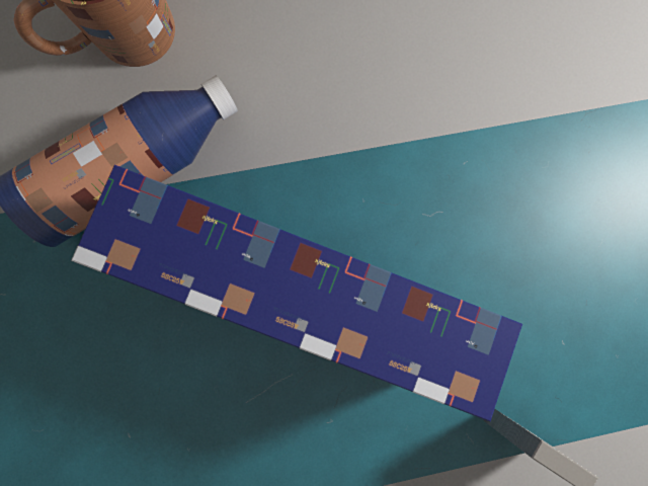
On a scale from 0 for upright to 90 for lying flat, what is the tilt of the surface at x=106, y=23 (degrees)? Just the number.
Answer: 1
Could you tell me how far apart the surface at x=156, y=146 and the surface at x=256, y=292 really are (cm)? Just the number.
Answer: 14.2
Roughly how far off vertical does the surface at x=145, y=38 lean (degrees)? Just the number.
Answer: 2
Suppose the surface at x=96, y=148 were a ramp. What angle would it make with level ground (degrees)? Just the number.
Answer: 0
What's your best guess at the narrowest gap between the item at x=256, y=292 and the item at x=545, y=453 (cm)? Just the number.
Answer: 6.0
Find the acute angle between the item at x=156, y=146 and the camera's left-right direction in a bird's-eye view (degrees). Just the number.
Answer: 33
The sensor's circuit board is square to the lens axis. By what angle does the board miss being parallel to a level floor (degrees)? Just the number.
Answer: 6
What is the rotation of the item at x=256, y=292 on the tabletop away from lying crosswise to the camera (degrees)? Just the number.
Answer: 21
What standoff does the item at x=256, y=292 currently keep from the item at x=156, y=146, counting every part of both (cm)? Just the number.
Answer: 1.3
